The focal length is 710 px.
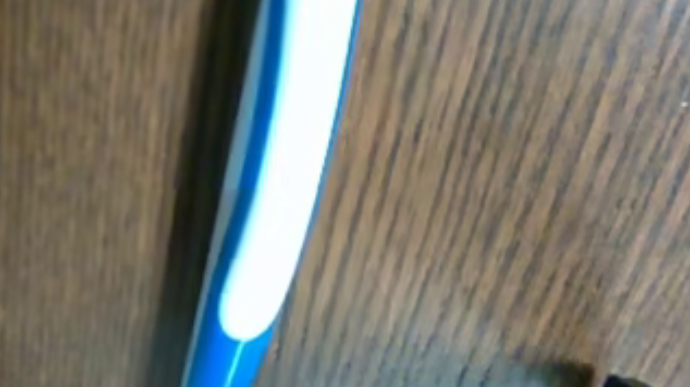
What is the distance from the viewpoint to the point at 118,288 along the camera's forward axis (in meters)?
0.09

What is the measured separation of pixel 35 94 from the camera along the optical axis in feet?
0.25

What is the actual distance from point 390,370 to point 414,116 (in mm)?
37

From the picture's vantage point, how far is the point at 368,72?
8.1cm

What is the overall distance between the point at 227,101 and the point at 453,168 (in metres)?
0.03

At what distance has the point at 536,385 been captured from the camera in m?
0.10

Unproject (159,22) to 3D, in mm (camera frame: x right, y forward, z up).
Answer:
(-20, 74, 19)

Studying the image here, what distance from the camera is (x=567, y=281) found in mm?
98

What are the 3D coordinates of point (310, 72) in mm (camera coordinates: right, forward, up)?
(-3, 68, 12)

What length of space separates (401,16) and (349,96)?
0.01 meters

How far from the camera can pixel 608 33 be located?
83 mm

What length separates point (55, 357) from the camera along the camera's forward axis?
3.61 inches

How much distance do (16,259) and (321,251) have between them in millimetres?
39

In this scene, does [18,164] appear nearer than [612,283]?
Yes

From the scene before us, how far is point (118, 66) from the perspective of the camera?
0.07 meters

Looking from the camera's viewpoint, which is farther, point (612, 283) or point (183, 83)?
point (612, 283)

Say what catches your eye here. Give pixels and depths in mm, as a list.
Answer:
- toothbrush (277, 175): 72 mm

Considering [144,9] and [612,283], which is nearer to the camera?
[144,9]
